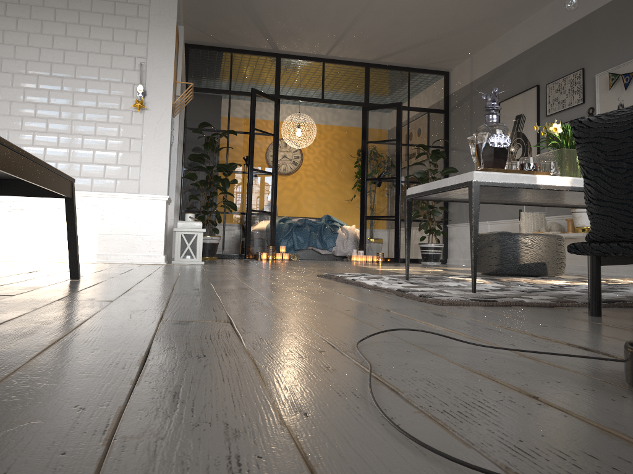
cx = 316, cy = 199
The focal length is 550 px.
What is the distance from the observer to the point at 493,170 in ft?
7.45

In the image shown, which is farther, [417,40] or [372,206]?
[372,206]

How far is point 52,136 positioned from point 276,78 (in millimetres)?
3930

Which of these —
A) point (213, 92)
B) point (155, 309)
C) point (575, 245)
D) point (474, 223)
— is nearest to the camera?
point (155, 309)

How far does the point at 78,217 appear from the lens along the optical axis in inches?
181

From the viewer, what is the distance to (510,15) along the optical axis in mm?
6493

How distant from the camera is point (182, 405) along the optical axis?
0.58 meters

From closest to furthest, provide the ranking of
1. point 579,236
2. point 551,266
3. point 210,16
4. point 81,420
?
point 81,420, point 551,266, point 579,236, point 210,16

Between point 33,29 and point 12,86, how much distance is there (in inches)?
20.1

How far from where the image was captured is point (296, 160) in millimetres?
10599

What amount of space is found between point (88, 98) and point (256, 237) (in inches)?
128

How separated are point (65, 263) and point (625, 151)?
13.2 feet

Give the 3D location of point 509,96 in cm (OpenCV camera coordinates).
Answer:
(242, -130, 688)

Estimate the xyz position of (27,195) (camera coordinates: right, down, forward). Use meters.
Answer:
(-1.28, -0.02, 2.42)

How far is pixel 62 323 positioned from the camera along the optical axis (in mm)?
1155

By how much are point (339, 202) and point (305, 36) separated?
4.16m

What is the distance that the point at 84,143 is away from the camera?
15.2ft

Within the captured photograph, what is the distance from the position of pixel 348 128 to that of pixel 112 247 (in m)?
6.98

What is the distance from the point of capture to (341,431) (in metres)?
0.53

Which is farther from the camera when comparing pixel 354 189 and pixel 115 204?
pixel 354 189

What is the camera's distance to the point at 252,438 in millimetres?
482

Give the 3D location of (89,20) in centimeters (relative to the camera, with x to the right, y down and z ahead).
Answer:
(-196, -155, 471)

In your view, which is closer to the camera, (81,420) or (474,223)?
(81,420)
